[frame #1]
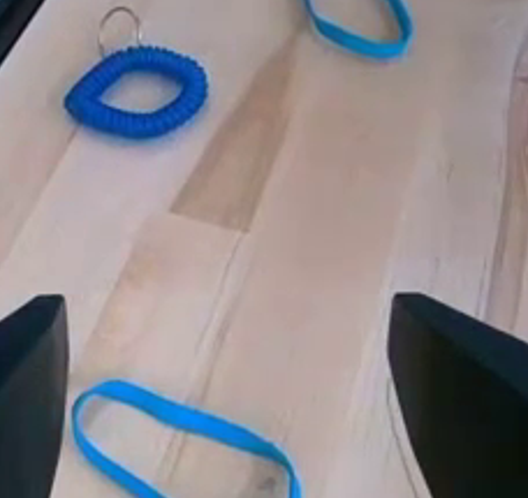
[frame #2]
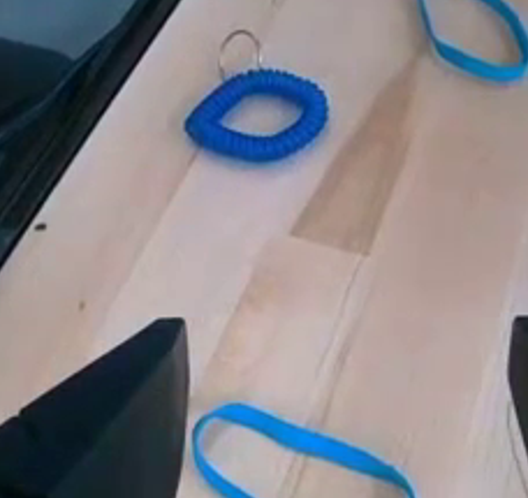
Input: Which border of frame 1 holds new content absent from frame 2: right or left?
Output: right
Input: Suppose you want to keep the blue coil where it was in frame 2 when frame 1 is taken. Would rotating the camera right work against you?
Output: yes
